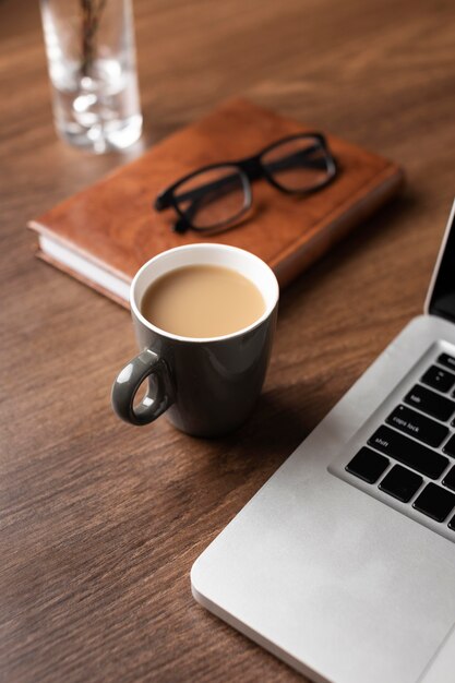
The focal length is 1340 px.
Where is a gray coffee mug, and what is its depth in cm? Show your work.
Position in the image: (199, 362)
Edge pixels: (172, 423), (238, 249)
Span in pixels = √((238 - 172)² + (423 - 249)²) = 186 px
Real span ≈ 10.0 cm
Depth = focal length · real span / span in pixels = 1340 · 10.0 / 186 = 72.0 cm
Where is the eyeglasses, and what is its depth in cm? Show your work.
Position in the image: (235, 181)
Edge pixels: (156, 210), (331, 153)
Span in pixels = √((331 - 156)² + (210 - 153)²) = 184 px
Real span ≈ 12.3 cm
Depth = focal length · real span / span in pixels = 1340 · 12.3 / 184 = 89.6 cm
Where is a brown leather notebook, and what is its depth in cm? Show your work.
Position in the image: (271, 227)
Edge pixels: (38, 234), (402, 171)
Span in pixels = √((402 - 38)² + (234 - 171)²) = 369 px
Real span ≈ 23.9 cm
Depth = focal length · real span / span in pixels = 1340 · 23.9 / 369 = 86.8 cm
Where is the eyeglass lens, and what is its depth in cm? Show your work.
Position in the image: (213, 196)
Edge pixels: (179, 210), (248, 183)
Span in pixels = √((248 - 179)² + (210 - 183)²) = 74 px
Real span ≈ 4.8 cm
Depth = focal length · real span / span in pixels = 1340 · 4.8 / 74 = 86.9 cm
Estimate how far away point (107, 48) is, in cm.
92.8
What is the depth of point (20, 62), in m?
1.053
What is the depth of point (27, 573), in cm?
69.5
